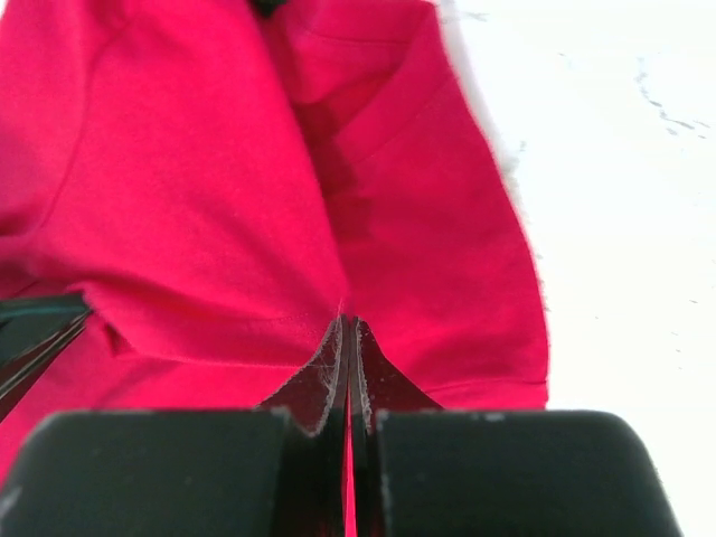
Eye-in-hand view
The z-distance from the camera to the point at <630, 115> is 14 cm.
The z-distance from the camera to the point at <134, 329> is 22 cm.
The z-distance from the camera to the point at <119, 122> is 21 cm.
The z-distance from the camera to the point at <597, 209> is 15 cm.
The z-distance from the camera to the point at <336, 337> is 13 cm.
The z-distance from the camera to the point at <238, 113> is 18 cm.
